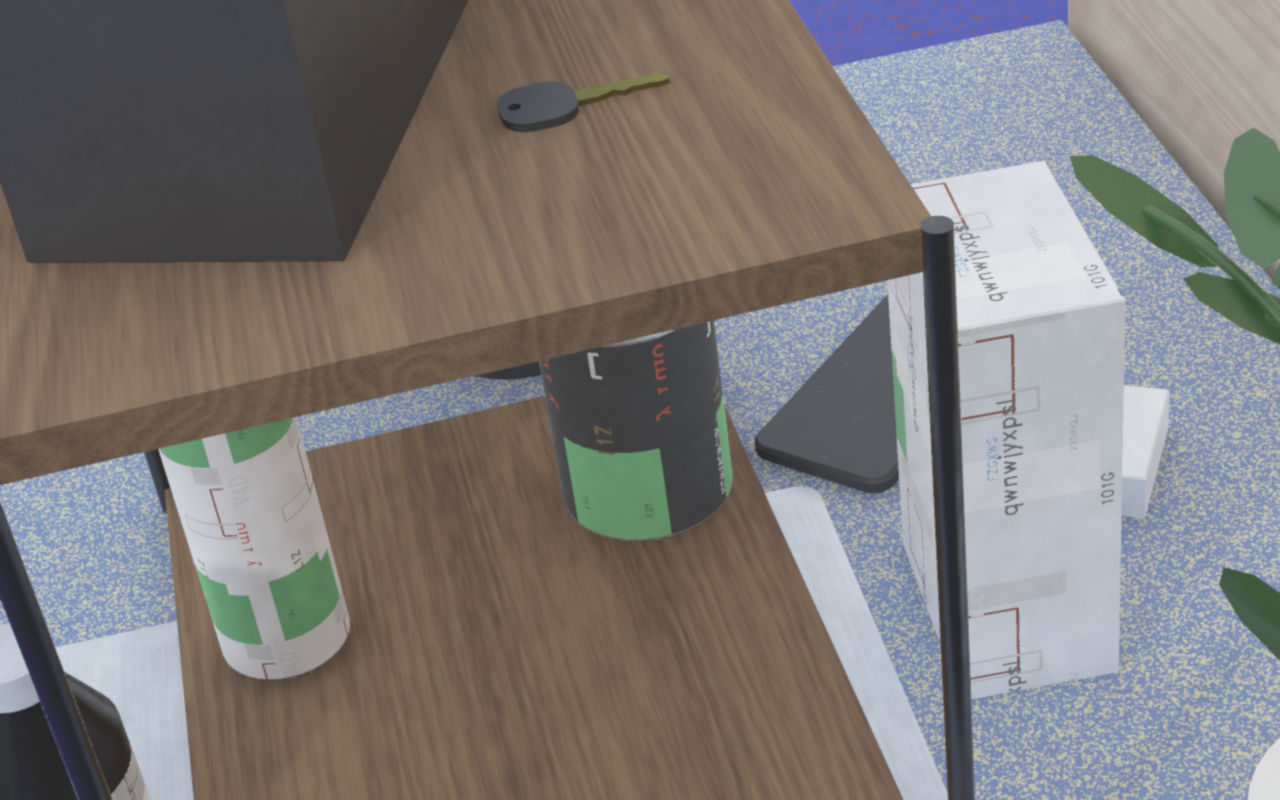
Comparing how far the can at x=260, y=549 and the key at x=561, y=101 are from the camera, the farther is the can.
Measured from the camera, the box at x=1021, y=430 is 30.9 inches away.
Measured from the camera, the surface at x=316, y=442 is 41.1 inches away.
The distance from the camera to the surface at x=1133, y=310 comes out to 41.5 inches.
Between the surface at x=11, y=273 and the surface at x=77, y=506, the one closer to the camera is the surface at x=11, y=273.
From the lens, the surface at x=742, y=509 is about 37.3 inches away.
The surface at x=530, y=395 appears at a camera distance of 41.5 inches.
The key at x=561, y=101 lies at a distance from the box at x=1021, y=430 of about 9.1 inches.
